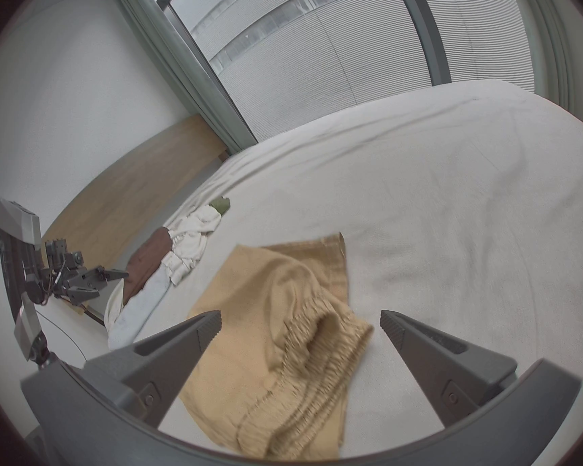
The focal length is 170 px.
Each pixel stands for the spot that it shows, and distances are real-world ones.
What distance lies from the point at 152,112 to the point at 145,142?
31.5cm

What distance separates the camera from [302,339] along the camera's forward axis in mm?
122

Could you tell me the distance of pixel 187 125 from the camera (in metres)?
1.046

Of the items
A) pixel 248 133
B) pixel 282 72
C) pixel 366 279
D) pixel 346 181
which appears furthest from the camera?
pixel 248 133

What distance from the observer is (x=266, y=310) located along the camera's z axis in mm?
190

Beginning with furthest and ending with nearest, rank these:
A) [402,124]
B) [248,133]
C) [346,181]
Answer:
1. [248,133]
2. [402,124]
3. [346,181]

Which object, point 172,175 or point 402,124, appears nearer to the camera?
point 402,124

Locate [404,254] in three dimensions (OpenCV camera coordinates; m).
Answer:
(0.125, 0.025, 0.173)

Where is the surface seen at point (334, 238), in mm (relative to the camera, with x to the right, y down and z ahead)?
(56, 8, 227)

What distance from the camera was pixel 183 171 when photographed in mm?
1029

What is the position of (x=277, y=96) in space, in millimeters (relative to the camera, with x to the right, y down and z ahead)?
(-103, -945, 1015)

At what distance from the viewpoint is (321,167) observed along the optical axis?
41.5 cm

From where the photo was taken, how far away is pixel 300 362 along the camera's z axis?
0.118m

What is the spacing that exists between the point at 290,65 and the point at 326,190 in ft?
3.628

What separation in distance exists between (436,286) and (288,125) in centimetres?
132.4

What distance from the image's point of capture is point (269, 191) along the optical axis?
468 millimetres

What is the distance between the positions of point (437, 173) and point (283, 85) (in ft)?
3.907

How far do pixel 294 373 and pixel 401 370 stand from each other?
3.49 inches

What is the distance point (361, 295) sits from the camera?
17.2 cm

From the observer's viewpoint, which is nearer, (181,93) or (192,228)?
(192,228)

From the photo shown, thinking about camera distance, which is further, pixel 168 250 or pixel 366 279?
pixel 168 250

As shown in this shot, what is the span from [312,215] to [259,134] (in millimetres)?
1255

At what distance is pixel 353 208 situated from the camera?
10.53 inches
